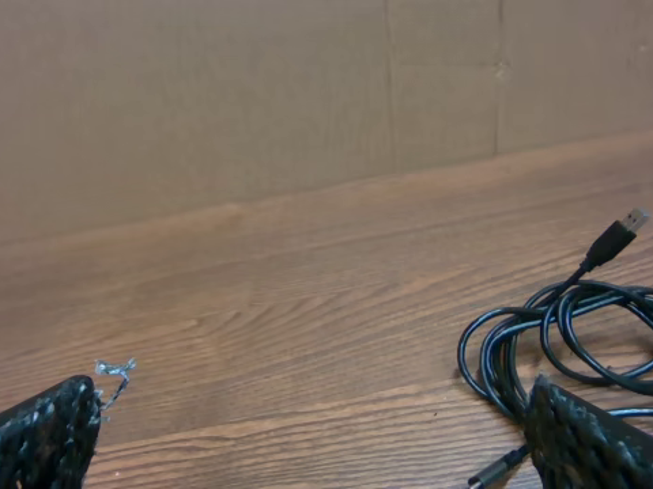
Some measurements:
I want the one farther from the camera, point (90,204) or point (641,250).
point (90,204)
Point (208,194) and point (161,22): which is further from the camera?
point (208,194)
how far away is point (460,253) from the camera in this shot
Measure in mm. A rough figure will do. Spell it out.
four hundred thirty millimetres
Where along the depth axis is point (527,33), counting from the camera, in mm? A rough figure will do. Spell it out.
five hundred sixty-two millimetres
Please tell me the depth of point (163,181) as seen from the camera. Measure in mm. A rough figure will do. Spell it out.
five hundred ninety-three millimetres
Please compute the straight-line distance between point (90,204) and point (163,181). Measure in mm. A rough figure will do. Spell it out.
one hundred seven millimetres
